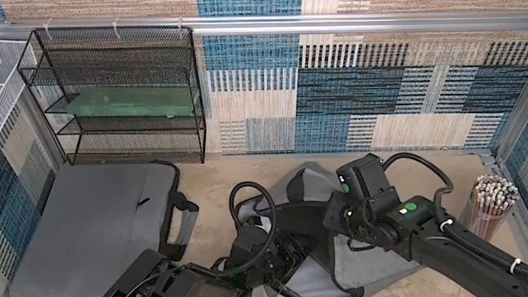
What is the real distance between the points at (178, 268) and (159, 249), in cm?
42.0
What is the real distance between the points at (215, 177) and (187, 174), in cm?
7.5
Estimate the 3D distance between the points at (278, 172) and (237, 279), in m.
0.434
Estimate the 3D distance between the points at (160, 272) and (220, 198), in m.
0.541
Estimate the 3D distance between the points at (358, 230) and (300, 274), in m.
0.298
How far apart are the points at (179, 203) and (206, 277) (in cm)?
48.0
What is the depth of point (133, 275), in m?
0.589
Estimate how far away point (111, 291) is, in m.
0.577
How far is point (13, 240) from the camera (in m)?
1.042
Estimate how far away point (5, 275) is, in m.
1.009
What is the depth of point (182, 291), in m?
0.575
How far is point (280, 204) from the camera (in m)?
0.920
